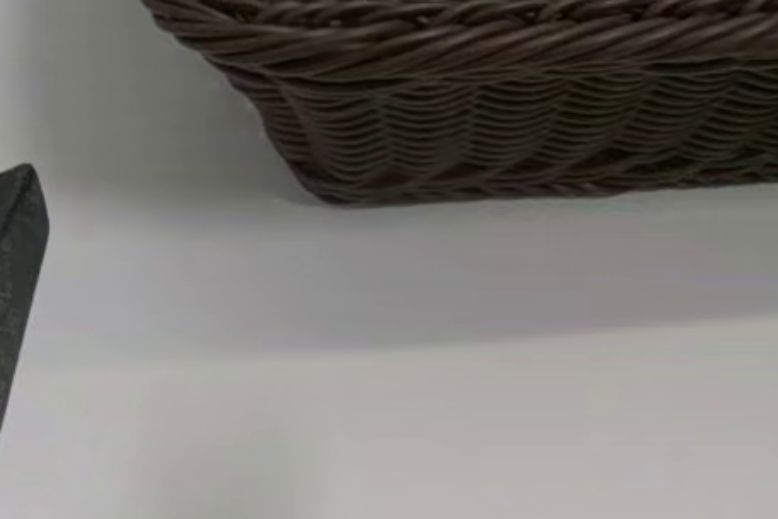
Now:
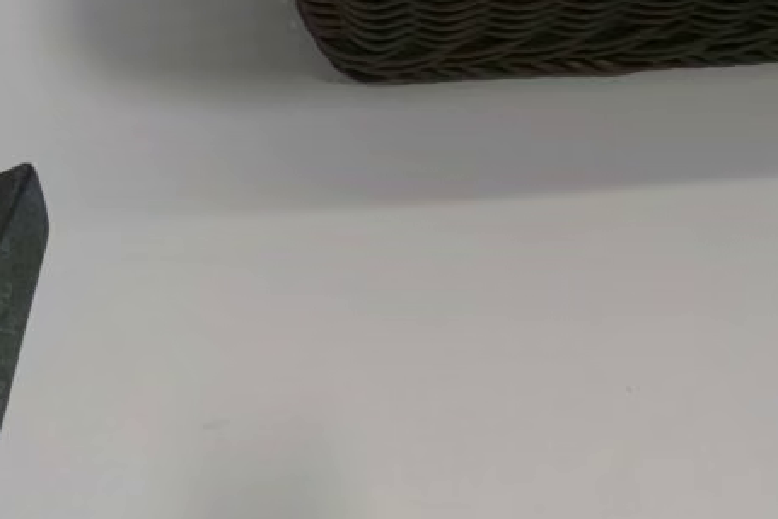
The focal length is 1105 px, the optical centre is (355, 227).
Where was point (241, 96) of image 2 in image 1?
[204, 219]
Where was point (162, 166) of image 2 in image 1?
[120, 300]
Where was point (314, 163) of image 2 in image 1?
[283, 297]
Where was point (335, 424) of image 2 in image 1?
out of view
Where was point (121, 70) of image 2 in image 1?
[76, 187]
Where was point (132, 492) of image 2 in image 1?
out of view
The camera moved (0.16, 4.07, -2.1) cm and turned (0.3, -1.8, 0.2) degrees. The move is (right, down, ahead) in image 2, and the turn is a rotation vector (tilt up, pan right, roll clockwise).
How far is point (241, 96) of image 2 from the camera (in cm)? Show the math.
In image 1: (204, 219)
Lens distortion: small
Without the rotation = (204, 219) rotated by (-0.3, 1.8, -0.2) degrees = (239, 225)
Disparity in y = 225 - 96 = 129 px
Pixels from centre = 225 - 227 = -2 px
Depth = (focal length * move down - pixels from centre * move ahead) / disparity = (1105 * 4.07 - (-2) * (-2.1)) / 129 = (4497.35 - 4.2) / 129 = 4493.15 / 129 = 34.8 cm
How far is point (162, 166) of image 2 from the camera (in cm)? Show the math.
In image 1: (120, 300)
Lens distortion: small
Without the rotation = (120, 300) rotated by (-0.3, 1.8, -0.2) degrees = (156, 306)
Disparity in y = 306 - 166 = 140 px
Pixels from centre = 306 - 227 = 79 px
Depth = (focal length * move down - pixels from centre * move ahead) / disparity = (1105 * 4.07 - 79 * (-2.1)) / 140 = (4497.35 - (-165.9)) / 140 = 4663.25 / 140 = 33.3 cm
